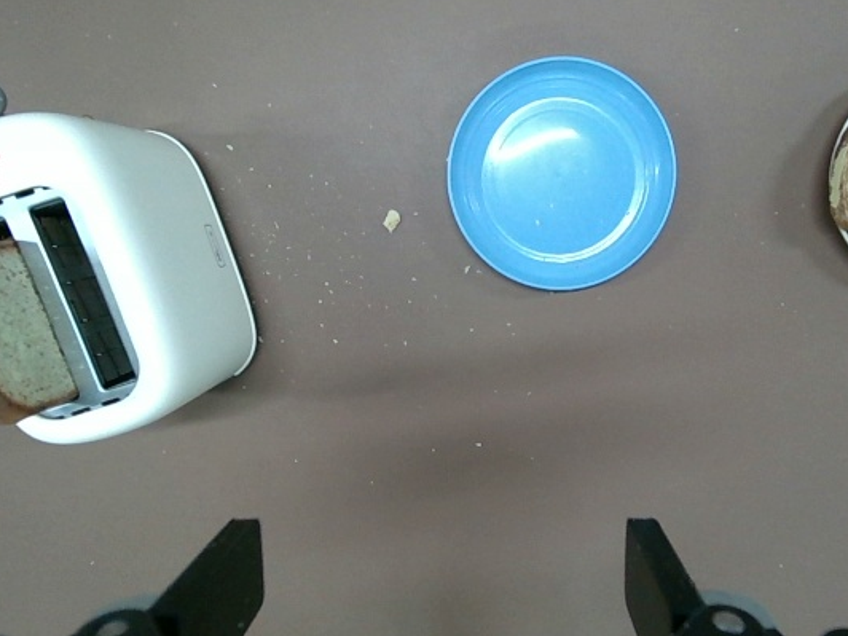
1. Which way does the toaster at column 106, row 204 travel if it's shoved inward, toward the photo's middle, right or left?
right
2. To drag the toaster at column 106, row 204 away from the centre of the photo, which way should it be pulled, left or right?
left
